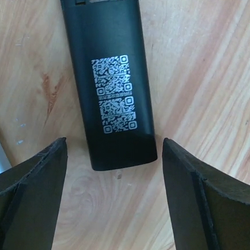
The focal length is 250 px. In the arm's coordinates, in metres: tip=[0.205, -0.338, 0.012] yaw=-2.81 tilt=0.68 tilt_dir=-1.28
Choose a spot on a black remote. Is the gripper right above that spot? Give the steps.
Black remote: at (113, 77)
Where the gripper would land: (114, 143)
Gap right in the picture ~ -0.002 m
Gap up in the picture ~ 0.040 m
Picture right, in the arm's axes = (cos(yaw), sin(yaw)) = (cos(-2.81), sin(-2.81)) = (-0.946, -0.326)
Picture up, in the arm's axes = (-sin(yaw), cos(yaw)) = (0.326, -0.946)
Move = gap right * picture right + gap up * picture up = -0.002 * (-0.946, -0.326) + 0.040 * (0.326, -0.946) = (0.015, -0.037) m
New position = tip + move = (0.205, -0.338) + (0.015, -0.037) = (0.220, -0.375) m
Distance to move = sqrt(0.015**2 + (-0.037)**2) = 0.040 m
Lined up (within 0.02 m)? 0.040 >= 0.02, so no
